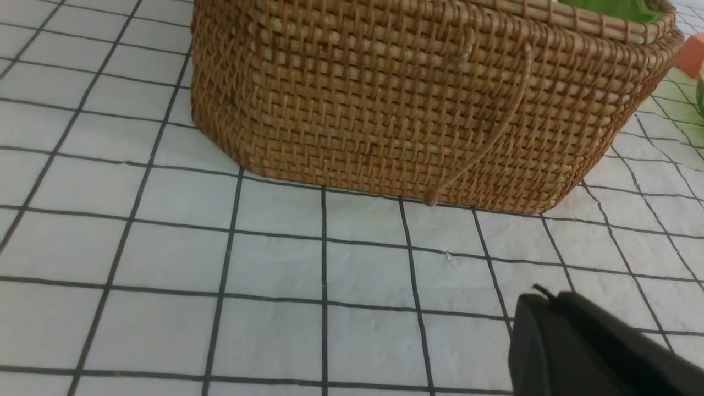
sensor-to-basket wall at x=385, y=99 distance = 248 millimeters
